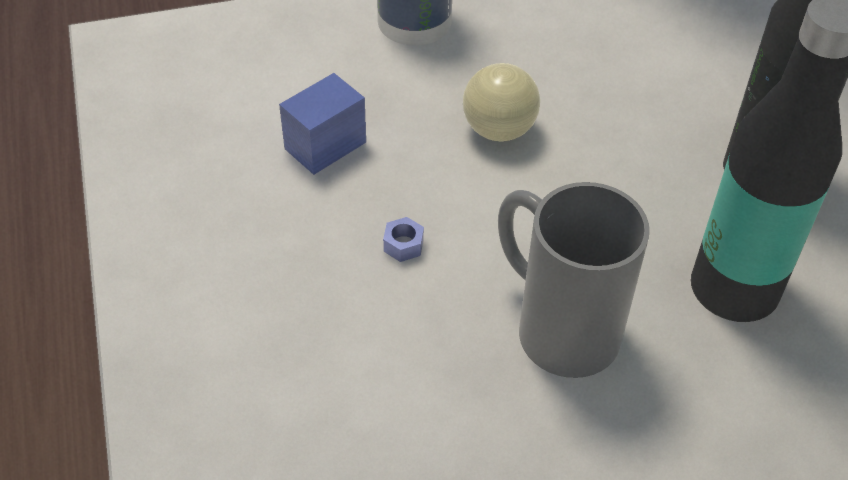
The block seen at (323, 123) lies at a distance from the bottle seen at (776, 175) of about 12.3 in.
The width of the block is 2.8 in.
The span of the ball from edge to edge is 2.1 in.
A grasp on the nut requires a jaw opening of about 1.1 in.
The scene depth at the ball is 31.4 in.
